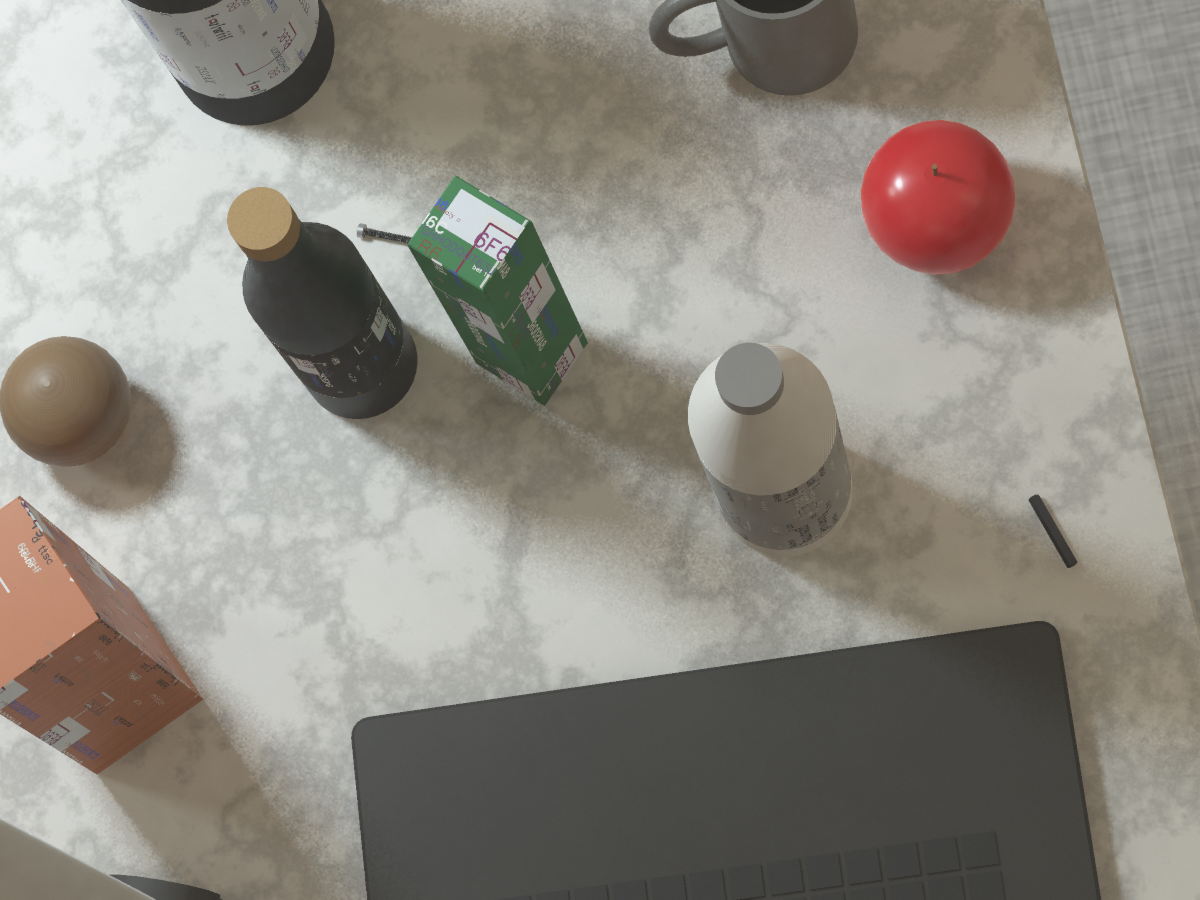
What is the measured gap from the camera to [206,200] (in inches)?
71.13

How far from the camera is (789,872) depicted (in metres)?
1.661

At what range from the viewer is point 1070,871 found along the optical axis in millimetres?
1644

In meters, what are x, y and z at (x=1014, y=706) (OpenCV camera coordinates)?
(0.202, 0.125, 1.668)

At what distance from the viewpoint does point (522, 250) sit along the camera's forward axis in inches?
62.38

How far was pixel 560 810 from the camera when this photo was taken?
1.684 meters

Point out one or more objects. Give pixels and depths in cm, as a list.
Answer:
- mug [770, 40]: 170.7 cm

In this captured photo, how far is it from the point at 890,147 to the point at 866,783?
0.314 metres

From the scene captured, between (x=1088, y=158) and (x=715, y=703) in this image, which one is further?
(x=1088, y=158)

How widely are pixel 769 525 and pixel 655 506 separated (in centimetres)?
9.5

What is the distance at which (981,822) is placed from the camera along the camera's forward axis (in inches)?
65.19

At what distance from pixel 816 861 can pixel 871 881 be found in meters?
0.028

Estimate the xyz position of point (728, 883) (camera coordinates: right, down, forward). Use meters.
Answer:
(0.062, 0.210, 1.664)

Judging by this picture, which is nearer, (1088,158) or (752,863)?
(752,863)

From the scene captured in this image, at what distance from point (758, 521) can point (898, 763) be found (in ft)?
0.454

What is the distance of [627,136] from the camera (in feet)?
5.856

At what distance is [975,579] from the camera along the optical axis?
170.0 cm
